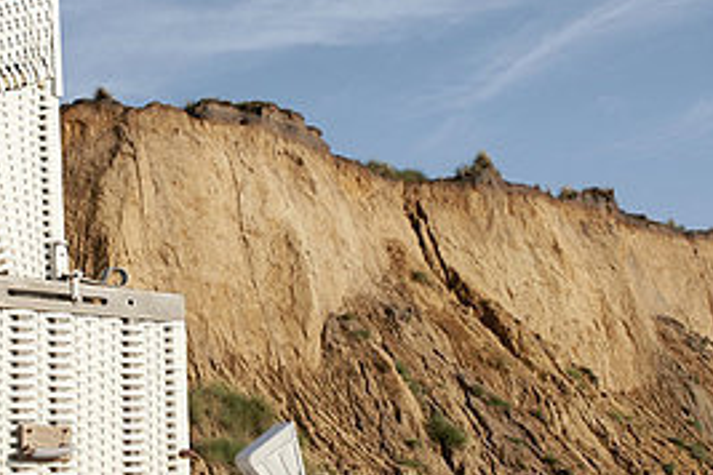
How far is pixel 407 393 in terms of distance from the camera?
2540cm

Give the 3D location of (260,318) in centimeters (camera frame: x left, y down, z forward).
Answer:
(179, 151, 2537)

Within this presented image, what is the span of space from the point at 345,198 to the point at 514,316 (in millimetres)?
4880

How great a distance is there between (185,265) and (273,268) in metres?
1.93

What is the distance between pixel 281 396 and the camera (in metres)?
24.5

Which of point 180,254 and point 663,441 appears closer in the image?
point 180,254

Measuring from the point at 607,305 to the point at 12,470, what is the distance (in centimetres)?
2957

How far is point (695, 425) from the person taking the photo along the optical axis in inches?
1275

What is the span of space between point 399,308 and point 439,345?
43.2 inches

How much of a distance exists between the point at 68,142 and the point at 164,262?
2.82m

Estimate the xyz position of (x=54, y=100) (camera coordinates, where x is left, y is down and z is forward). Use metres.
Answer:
(1.29, -0.59, 5.79)

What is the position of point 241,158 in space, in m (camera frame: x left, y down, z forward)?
(2.27, -1.56, 27.01)

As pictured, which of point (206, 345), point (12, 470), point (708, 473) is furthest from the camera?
point (708, 473)

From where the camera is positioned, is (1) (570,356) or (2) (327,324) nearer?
(2) (327,324)

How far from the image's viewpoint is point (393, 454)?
79.1 ft

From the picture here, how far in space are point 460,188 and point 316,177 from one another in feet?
16.9

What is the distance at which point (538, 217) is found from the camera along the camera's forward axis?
33620mm

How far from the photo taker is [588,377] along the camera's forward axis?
30729mm

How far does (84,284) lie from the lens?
5.63 m

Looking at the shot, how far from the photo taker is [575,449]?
27439mm

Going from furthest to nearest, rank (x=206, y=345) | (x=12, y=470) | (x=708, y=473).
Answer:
(x=708, y=473) > (x=206, y=345) > (x=12, y=470)

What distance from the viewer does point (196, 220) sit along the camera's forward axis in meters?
25.5

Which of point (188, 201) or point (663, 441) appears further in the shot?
point (663, 441)
